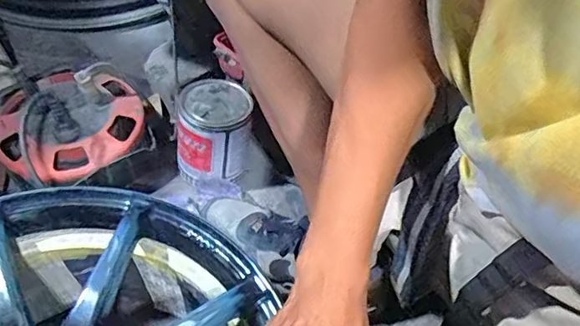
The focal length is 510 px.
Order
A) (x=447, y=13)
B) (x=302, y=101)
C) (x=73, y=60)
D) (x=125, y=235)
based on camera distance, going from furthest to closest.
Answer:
(x=73, y=60)
(x=302, y=101)
(x=125, y=235)
(x=447, y=13)

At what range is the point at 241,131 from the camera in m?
0.72

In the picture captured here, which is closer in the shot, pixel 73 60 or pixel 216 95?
pixel 216 95

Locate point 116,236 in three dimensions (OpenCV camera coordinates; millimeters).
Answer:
(-158, 68, 470)

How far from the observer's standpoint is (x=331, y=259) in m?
0.36

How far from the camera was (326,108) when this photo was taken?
1.803ft

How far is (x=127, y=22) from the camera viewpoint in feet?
3.14

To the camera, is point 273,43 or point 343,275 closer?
point 343,275

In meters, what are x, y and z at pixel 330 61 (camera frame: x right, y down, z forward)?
(0.038, -0.096, 0.486)

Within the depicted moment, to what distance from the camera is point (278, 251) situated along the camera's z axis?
2.013 ft

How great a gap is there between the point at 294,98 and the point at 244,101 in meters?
0.20

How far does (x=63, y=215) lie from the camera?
507 mm

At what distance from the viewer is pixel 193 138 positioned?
0.70 m

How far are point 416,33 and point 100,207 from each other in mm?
340

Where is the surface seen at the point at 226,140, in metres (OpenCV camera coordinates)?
(-0.088, -0.030, 0.704)

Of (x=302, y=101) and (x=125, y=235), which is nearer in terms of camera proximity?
(x=125, y=235)

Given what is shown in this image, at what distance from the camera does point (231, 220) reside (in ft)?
2.20

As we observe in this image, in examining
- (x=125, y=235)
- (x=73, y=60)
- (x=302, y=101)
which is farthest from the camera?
(x=73, y=60)

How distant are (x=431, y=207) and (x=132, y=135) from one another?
0.44 meters

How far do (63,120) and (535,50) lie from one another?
581 millimetres

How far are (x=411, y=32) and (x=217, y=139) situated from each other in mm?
378

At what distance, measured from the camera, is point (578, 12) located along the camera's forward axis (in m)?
0.24

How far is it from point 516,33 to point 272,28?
10.82 inches
